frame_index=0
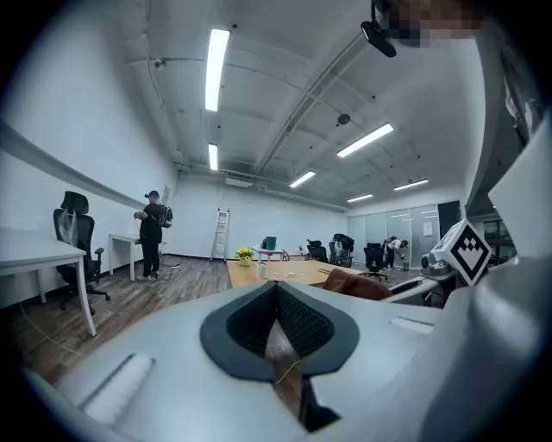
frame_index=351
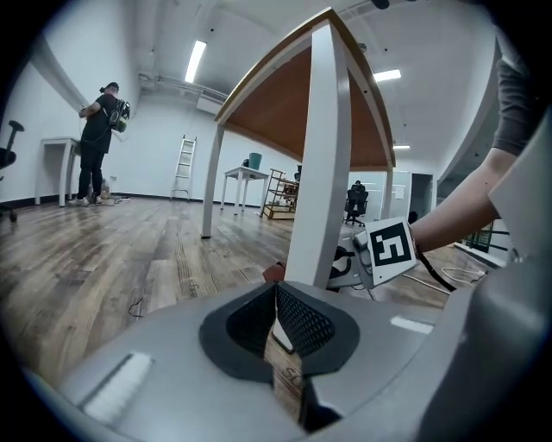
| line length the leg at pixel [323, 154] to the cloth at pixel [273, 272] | 0.22 m |
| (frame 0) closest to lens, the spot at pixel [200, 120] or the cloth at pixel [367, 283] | the cloth at pixel [367, 283] |
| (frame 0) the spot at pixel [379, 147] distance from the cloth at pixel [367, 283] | 4.51 m |
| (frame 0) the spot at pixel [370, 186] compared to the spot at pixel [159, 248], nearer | the spot at pixel [159, 248] |
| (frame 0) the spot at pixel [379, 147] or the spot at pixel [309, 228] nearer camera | the spot at pixel [379, 147] |
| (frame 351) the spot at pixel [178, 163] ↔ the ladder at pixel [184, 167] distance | 0.19 m |
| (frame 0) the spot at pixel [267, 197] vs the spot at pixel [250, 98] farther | the spot at pixel [267, 197] |
